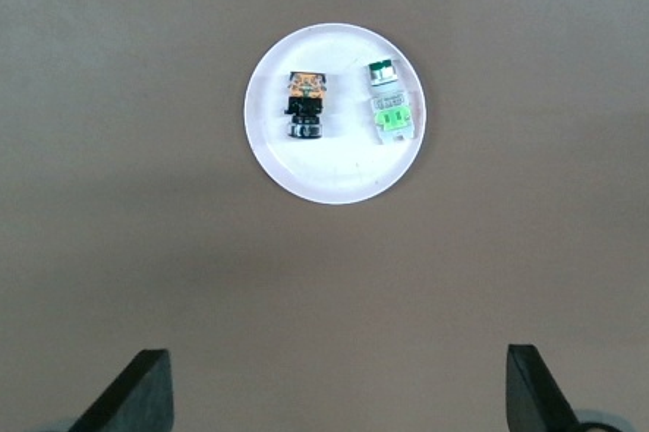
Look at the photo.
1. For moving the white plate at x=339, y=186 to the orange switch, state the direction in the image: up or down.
Up.
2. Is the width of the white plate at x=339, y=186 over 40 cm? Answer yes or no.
No.
